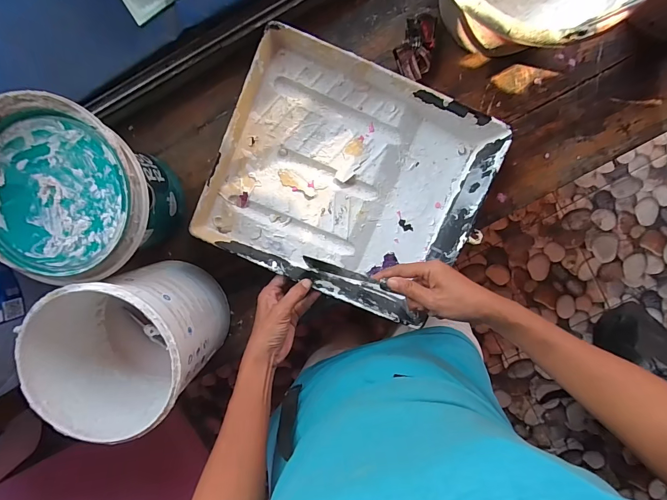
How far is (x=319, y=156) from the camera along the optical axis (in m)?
0.49

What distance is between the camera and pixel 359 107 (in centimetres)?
48.5

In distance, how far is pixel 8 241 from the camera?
1.196ft

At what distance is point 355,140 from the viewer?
488mm

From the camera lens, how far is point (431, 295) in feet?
1.35

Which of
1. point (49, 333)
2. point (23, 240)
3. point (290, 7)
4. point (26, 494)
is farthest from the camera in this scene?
point (26, 494)

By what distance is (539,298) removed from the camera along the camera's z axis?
1259mm

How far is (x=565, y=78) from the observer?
50.1cm

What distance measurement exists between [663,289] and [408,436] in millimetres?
1502

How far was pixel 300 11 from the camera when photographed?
47.1cm

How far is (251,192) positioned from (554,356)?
1.327 ft

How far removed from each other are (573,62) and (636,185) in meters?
0.99

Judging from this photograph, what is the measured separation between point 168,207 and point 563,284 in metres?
1.30

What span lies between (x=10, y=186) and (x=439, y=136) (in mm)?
509

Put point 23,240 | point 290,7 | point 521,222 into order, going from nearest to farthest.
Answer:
1. point 23,240
2. point 290,7
3. point 521,222

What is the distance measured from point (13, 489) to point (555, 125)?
1276mm

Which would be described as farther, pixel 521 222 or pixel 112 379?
pixel 521 222

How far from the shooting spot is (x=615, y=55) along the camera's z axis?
49.3 centimetres

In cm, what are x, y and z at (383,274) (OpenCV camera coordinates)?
(6.4, 3.1, 45.6)

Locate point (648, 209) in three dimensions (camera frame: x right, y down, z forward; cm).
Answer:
(107.2, -13.9, 121.5)

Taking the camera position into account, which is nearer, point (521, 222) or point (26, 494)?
point (26, 494)

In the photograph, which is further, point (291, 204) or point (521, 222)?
point (521, 222)

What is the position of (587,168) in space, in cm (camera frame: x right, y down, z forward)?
(37.1, -12.0, 52.0)
